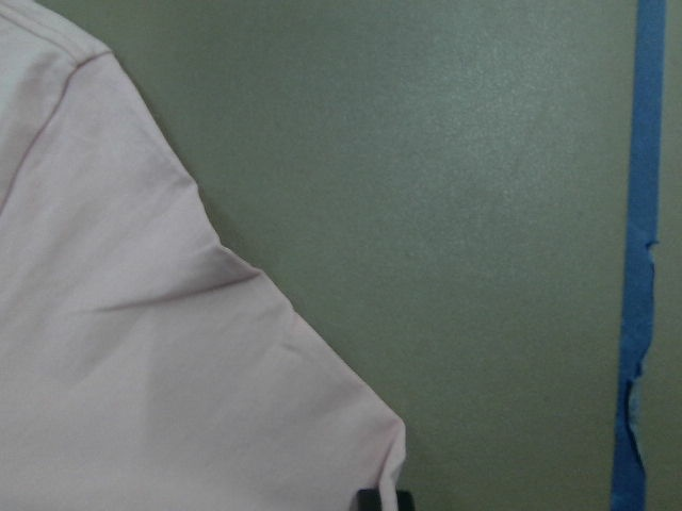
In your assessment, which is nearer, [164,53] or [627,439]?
[627,439]

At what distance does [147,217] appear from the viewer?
173 mm

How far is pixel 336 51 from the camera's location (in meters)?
0.18

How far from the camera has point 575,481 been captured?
15.0 cm

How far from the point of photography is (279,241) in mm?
169

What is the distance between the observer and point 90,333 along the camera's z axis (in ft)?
0.55

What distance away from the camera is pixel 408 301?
16.3 cm

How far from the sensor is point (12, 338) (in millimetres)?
168

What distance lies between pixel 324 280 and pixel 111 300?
0.241 ft

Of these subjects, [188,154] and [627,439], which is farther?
[188,154]

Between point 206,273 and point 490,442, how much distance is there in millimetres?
108

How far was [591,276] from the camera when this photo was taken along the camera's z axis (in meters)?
0.16

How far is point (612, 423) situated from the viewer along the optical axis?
153mm

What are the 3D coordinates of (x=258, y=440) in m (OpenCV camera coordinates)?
(-0.027, 0.060, 0.157)

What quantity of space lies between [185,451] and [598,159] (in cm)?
16.8

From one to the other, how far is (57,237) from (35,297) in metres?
0.02

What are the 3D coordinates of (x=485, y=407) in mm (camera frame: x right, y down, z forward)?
(45, 48, 156)

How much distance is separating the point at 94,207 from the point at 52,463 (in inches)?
3.41

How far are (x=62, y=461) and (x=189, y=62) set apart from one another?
145 mm

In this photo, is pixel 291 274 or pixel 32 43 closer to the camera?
pixel 291 274

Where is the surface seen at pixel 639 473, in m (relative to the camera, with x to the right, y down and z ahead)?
(0.091, 0.067, 0.149)
